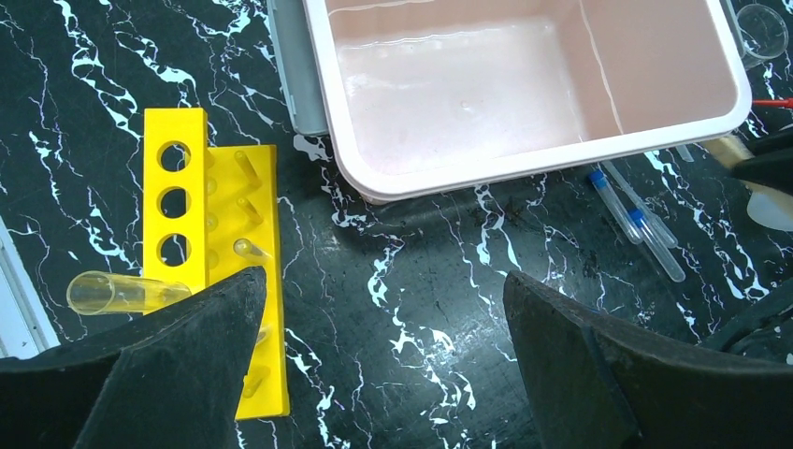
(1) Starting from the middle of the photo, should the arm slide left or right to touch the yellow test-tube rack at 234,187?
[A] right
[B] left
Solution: B
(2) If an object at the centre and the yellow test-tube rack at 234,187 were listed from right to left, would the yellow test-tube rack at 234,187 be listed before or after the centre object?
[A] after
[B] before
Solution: A
